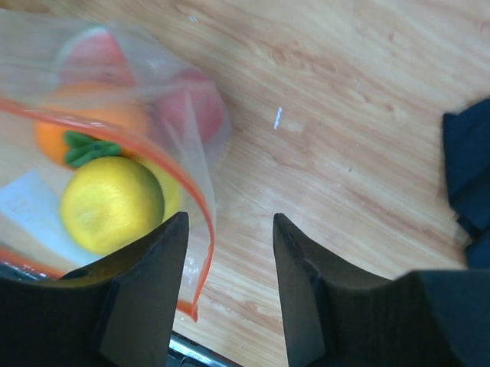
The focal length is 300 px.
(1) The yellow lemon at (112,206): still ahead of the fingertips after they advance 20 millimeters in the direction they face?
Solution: Yes
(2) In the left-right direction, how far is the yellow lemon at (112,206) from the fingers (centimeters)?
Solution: It's 8.5 centimeters left.
